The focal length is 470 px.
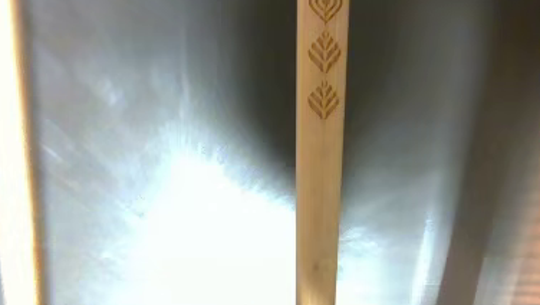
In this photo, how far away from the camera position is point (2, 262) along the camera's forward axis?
0.14 metres

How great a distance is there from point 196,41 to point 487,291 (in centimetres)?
10.4

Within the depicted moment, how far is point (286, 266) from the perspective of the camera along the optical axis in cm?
12.8

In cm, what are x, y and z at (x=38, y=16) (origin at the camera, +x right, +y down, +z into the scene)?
(-5.2, -3.1, 11.3)

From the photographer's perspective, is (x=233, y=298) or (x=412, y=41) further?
(x=233, y=298)

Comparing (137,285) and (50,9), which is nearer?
(50,9)

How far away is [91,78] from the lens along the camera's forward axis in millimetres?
116

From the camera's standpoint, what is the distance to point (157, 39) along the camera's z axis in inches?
4.40

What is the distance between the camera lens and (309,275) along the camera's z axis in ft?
0.28

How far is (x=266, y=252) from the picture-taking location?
0.13 m

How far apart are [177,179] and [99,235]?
29mm

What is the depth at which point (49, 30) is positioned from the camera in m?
0.11

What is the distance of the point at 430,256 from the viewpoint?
0.12 m

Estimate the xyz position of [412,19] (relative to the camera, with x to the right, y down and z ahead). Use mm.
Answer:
(32, -30, 105)

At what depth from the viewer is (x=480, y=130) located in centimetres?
11.0

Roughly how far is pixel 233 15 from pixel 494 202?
8.0 cm

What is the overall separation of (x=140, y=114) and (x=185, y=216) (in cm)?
2.9

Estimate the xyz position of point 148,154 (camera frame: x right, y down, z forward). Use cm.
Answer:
(-3.0, 0.1, 12.1)

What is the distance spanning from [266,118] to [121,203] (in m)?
0.04

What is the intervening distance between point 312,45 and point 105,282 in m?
0.10
